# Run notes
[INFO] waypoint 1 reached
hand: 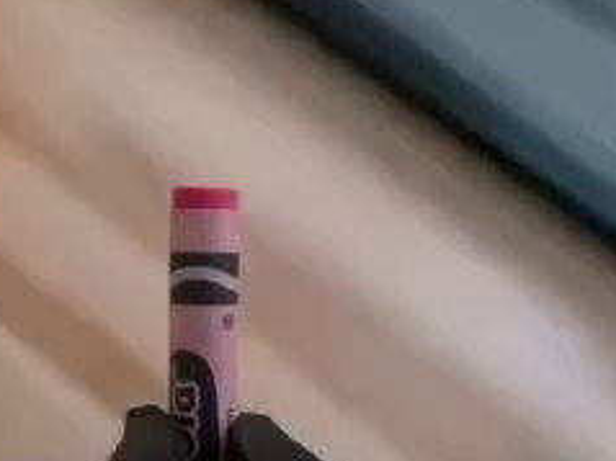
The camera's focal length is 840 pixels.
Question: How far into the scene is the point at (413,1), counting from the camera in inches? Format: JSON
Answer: {"answer_in": 11.7}

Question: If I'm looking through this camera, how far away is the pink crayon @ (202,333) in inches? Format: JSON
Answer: {"answer_in": 3.8}

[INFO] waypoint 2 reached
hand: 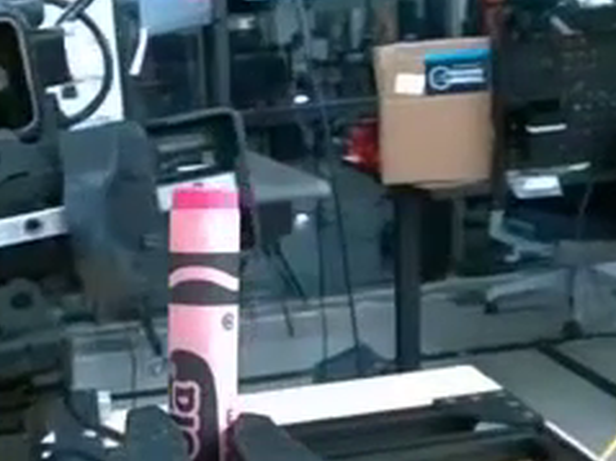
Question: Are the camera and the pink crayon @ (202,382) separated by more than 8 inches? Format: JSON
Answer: {"answer": false}

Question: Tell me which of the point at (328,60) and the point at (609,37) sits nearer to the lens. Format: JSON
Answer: {"answer": "point at (609,37)"}

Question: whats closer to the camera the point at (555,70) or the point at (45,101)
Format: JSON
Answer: {"answer": "point at (45,101)"}

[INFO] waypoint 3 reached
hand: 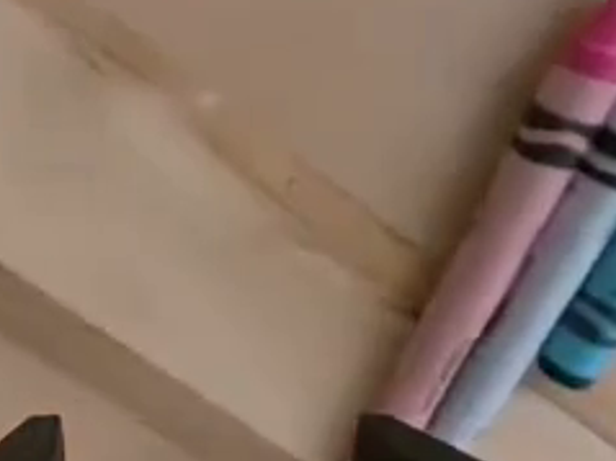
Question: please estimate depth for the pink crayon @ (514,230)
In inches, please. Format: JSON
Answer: {"answer_in": 4.8}

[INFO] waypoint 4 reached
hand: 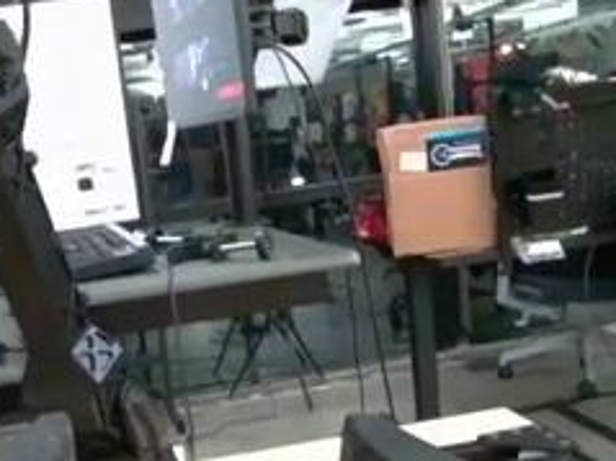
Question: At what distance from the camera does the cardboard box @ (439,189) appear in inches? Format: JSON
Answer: {"answer_in": 94.3}

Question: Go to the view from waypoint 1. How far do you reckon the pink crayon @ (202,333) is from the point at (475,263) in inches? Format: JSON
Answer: {"answer_in": 7.2}

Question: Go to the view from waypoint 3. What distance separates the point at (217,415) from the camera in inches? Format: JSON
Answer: {"answer_in": 5.7}

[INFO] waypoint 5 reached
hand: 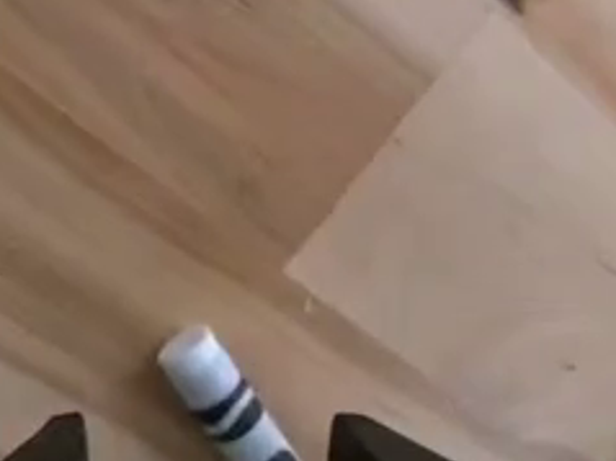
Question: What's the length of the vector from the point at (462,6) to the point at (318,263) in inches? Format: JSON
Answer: {"answer_in": 1.5}

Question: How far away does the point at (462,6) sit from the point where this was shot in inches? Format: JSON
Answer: {"answer_in": 4.5}

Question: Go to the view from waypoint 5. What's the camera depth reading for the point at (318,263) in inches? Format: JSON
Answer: {"answer_in": 4.7}

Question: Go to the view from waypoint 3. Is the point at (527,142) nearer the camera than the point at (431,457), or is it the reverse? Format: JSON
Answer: {"answer": "point at (431,457)"}

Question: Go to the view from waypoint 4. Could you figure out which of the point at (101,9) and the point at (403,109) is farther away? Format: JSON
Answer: {"answer": "point at (403,109)"}

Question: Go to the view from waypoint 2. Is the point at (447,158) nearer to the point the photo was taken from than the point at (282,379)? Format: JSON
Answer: {"answer": true}

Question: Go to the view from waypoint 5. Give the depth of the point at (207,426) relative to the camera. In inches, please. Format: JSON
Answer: {"answer_in": 4.5}

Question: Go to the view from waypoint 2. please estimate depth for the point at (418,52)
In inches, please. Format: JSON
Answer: {"answer_in": 89.2}

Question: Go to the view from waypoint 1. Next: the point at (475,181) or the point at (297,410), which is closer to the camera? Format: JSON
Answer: {"answer": "point at (297,410)"}

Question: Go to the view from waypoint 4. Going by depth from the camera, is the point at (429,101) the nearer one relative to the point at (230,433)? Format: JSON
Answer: {"answer": false}

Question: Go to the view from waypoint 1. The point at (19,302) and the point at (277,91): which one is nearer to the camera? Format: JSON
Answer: {"answer": "point at (19,302)"}

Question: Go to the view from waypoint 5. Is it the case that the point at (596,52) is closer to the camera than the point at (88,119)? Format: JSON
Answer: {"answer": false}

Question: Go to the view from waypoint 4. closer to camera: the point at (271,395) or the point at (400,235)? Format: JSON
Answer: {"answer": "point at (400,235)"}

